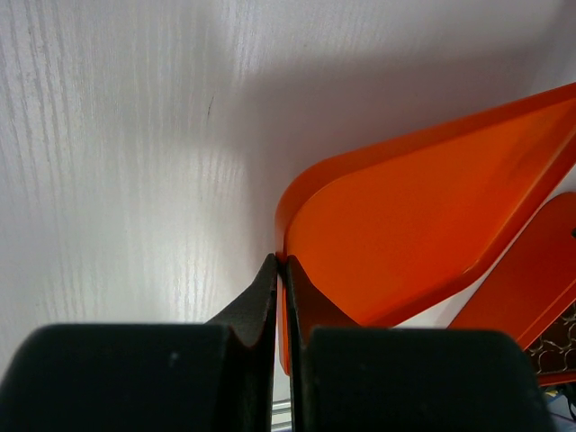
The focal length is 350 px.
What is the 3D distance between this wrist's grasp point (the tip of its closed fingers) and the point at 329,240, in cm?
3.8

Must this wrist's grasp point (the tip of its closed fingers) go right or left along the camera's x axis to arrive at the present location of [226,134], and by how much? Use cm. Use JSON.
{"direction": "left", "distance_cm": 2.7}

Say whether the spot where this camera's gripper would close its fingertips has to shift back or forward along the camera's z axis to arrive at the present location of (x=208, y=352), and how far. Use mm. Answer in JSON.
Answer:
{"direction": "back", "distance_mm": 117}

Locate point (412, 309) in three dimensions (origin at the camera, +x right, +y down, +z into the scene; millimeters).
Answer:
(98, 72, 280)

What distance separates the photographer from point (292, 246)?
159 millimetres

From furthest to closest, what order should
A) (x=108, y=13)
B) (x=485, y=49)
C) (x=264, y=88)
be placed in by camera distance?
(x=485, y=49), (x=264, y=88), (x=108, y=13)

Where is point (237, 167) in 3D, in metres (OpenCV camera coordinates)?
(-0.027, -0.026, 0.183)

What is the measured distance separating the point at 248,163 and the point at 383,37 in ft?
0.290

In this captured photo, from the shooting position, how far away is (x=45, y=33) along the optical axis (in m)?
0.129

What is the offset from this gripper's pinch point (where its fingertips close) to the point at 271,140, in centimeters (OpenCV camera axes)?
(-0.6, -5.7, 3.1)

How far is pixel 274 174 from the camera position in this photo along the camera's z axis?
0.192 metres

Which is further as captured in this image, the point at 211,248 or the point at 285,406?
the point at 211,248

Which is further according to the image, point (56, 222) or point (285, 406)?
point (56, 222)

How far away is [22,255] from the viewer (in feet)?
0.583

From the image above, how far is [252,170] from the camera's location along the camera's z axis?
18.7 centimetres

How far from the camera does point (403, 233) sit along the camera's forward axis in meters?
0.212

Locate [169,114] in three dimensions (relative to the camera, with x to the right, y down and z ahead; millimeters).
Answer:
(-54, -46, 158)

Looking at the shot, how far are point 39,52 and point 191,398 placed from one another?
15.4 cm

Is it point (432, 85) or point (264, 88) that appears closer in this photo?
point (264, 88)

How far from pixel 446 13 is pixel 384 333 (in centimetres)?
18.4

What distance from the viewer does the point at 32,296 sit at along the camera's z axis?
194 millimetres

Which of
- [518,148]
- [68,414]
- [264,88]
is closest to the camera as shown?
[68,414]

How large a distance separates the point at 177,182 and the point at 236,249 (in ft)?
0.190

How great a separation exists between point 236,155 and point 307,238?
0.056 metres

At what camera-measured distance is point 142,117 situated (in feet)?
0.510

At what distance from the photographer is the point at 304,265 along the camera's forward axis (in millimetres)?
180

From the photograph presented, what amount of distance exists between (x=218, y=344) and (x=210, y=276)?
0.195 m
